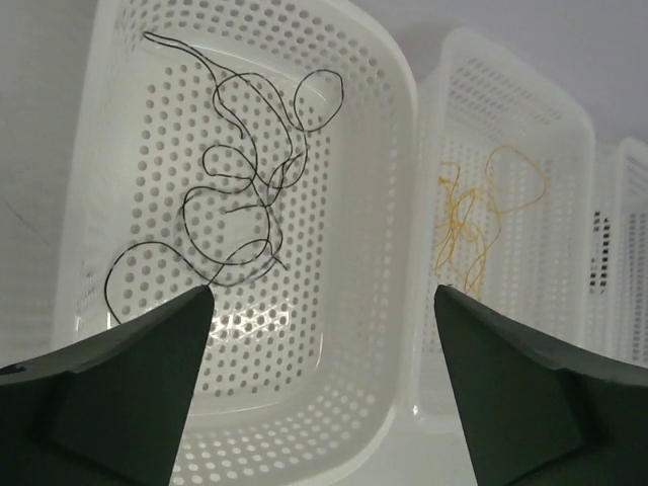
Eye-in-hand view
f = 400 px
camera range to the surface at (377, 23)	31 cm.
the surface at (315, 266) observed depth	37 cm.
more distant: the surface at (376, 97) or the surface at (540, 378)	The surface at (376, 97).
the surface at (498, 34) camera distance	36 cm.
